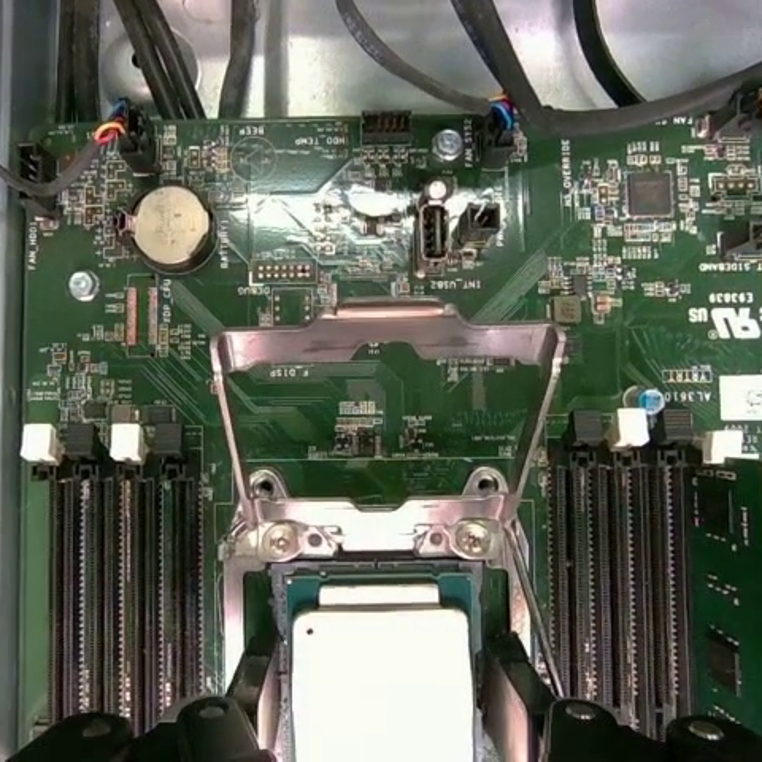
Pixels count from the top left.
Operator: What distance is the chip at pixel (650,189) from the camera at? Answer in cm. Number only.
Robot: 16.1
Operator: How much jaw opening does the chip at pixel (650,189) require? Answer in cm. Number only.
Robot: 1.1
